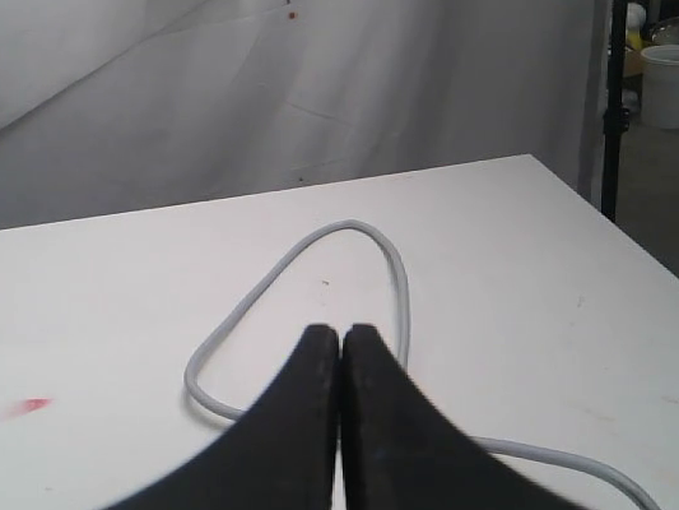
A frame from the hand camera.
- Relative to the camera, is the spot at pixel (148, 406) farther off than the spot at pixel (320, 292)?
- no
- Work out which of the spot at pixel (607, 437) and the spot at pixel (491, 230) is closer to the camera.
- the spot at pixel (607, 437)
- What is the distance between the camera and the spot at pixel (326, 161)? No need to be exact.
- around 38 inches
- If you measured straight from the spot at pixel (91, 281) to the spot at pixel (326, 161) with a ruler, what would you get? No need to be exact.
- around 20 inches
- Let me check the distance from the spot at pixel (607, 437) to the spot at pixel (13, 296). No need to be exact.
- around 18 inches
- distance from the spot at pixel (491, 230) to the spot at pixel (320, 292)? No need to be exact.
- around 7 inches
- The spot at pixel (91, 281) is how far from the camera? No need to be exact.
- around 21 inches
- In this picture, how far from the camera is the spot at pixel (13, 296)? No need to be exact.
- around 21 inches
